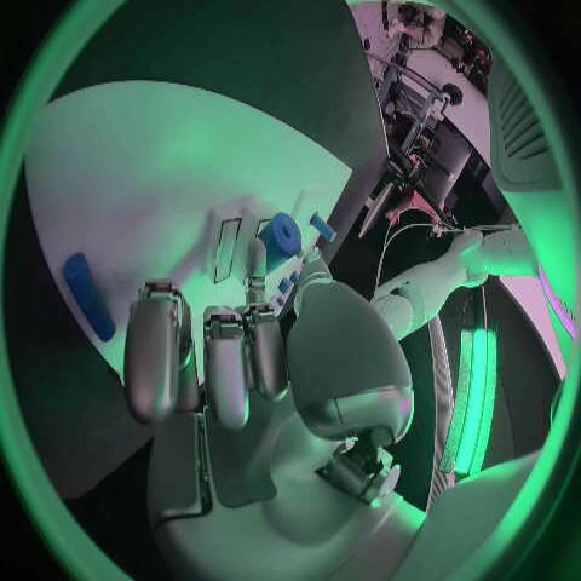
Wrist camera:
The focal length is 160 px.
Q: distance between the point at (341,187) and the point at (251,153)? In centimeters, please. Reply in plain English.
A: The Euclidean distance from the point at (341,187) to the point at (251,153) measures 23.1 cm.
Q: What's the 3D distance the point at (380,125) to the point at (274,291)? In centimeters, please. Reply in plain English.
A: The distance from the point at (380,125) to the point at (274,291) is 35.7 cm.
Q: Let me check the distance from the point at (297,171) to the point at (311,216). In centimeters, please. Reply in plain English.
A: From the point at (297,171) to the point at (311,216) it is 8.8 cm.
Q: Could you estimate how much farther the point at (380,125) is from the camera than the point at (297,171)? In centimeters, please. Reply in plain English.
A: Compared with the point at (297,171), the point at (380,125) is farther from the lens by 8.2 cm.
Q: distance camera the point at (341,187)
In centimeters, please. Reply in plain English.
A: From the viewpoint of this photo, the point at (341,187) is 27.4 cm away.
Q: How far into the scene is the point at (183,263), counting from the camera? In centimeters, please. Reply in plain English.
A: Seen from the camera, the point at (183,263) lies at a depth of 11.2 cm.
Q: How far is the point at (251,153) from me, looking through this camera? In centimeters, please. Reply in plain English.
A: The photo places the point at (251,153) at a depth of 10.1 cm.
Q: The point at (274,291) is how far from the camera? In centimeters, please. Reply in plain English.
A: From where the picture was taken, the point at (274,291) is about 31.1 cm away.
